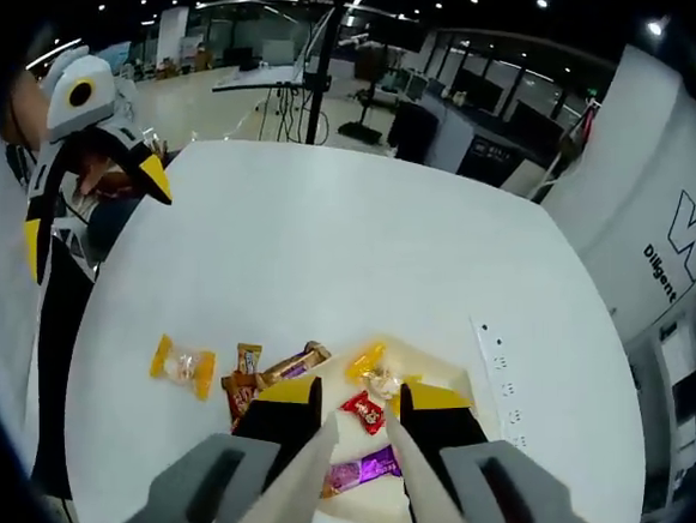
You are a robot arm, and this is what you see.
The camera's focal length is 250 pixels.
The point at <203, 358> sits 22 centimetres from the camera.
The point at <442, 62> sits 350 centimetres from the camera.
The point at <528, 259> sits 49 centimetres from the camera.
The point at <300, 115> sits 273 centimetres from the camera.
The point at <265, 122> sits 247 centimetres from the camera.
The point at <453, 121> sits 188 centimetres from the camera.
